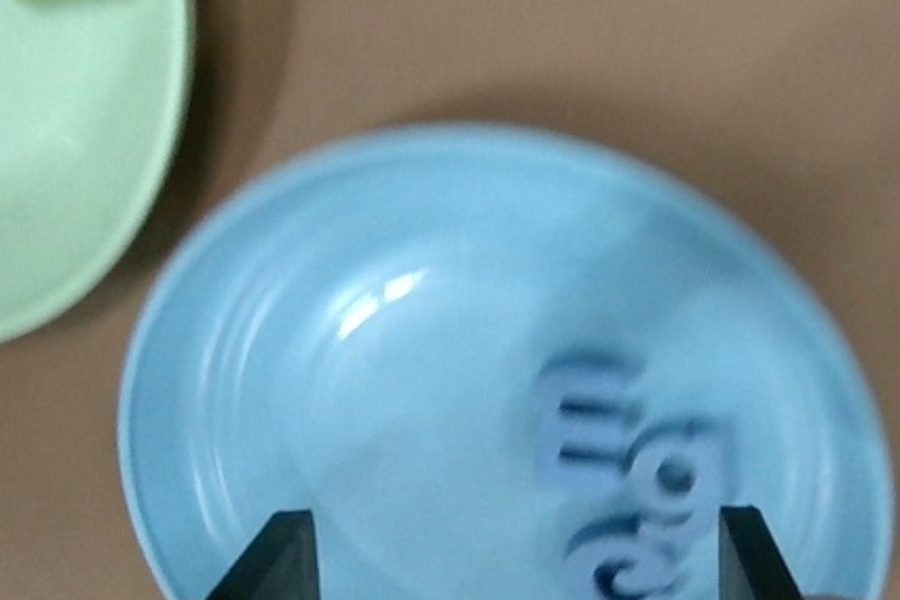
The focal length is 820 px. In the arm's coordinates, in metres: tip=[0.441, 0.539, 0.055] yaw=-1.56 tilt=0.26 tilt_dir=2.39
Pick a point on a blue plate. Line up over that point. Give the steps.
Blue plate: pixel (495, 347)
Where the gripper would land: (562, 412)
Offset right in the picture ~ -0.018 m
Offset up in the picture ~ 0.015 m
Picture right, in the arm's axes = (cos(yaw), sin(yaw)) = (cos(-1.56), sin(-1.56)) = (0.011, -1.000)
Picture up, in the arm's axes = (-sin(yaw), cos(yaw)) = (1.000, 0.011)
Move = offset right * picture right + offset up * picture up = -0.018 * (0.011, -1.000) + 0.015 * (1.000, 0.011) = (0.015, 0.018) m
Target = tip + move = (0.441, 0.539) + (0.015, 0.018) = (0.456, 0.557) m
Distance to move = sqrt(0.015**2 + 0.018**2) = 0.023 m
Lined up to begin with (within 0.02 m)? 0.023 >= 0.02, so no
